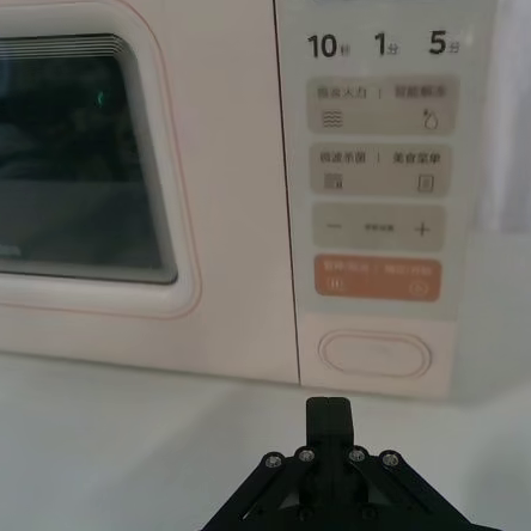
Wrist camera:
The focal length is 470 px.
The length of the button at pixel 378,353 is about 2 in.
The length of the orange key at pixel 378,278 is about 2 in.
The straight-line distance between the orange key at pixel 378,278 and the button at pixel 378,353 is 2 in.
